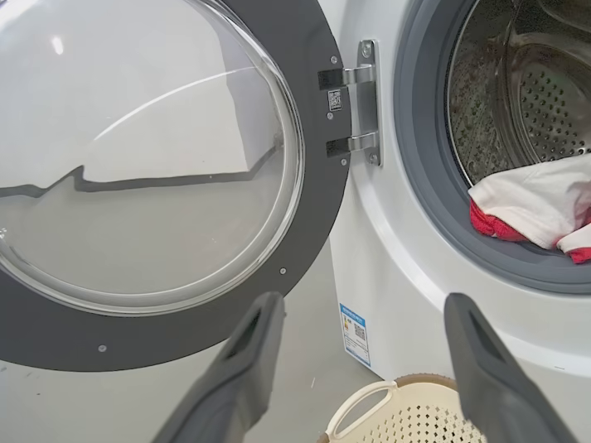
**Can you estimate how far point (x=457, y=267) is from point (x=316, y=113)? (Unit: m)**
0.240 metres

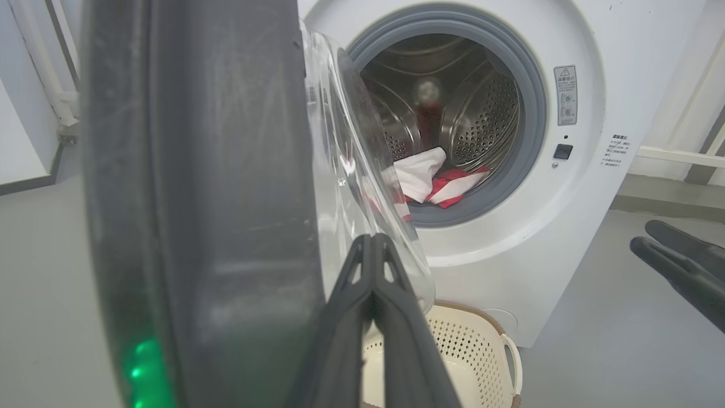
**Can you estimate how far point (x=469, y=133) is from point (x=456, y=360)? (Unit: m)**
0.550 metres

